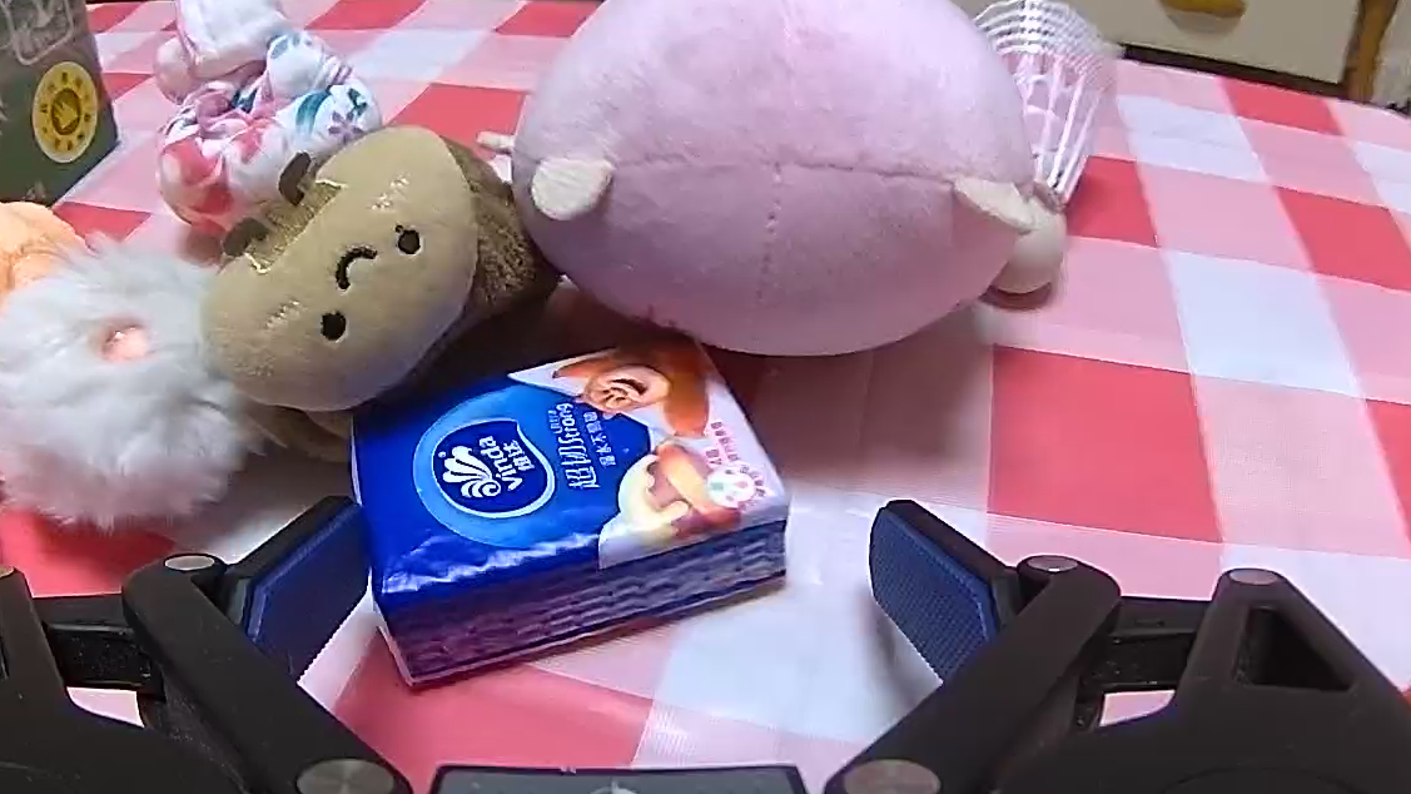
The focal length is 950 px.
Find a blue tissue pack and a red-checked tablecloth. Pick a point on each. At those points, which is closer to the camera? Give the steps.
Blue tissue pack: at (577, 497), depth ≈ 16.1 cm
Red-checked tablecloth: at (1303, 297), depth ≈ 23.5 cm
Comparison: 16.1 < 23.5
Closer to the camera: blue tissue pack
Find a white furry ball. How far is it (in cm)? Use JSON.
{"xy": [102, 397], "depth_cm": 16.4}
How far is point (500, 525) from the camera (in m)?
0.156
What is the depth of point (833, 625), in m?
0.169
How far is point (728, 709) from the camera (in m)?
0.157
